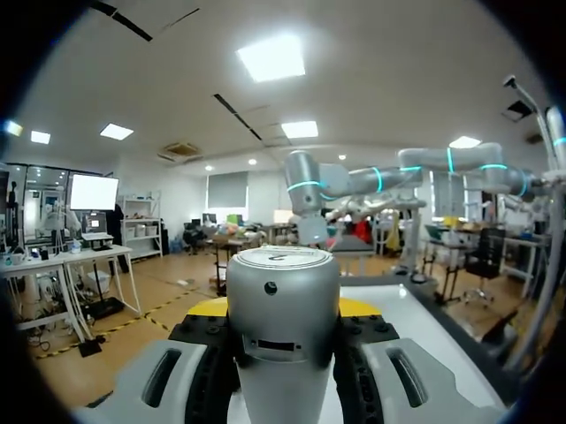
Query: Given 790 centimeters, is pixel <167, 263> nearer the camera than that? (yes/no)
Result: yes
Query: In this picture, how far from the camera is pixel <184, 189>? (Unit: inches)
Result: 200.6 inches
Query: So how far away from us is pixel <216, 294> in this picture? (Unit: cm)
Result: 226.5 centimeters
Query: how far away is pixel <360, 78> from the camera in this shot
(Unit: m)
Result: 1.629 meters
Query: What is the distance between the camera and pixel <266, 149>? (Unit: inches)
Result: 159.2 inches
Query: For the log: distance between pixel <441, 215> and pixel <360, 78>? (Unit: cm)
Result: 404.9 centimeters
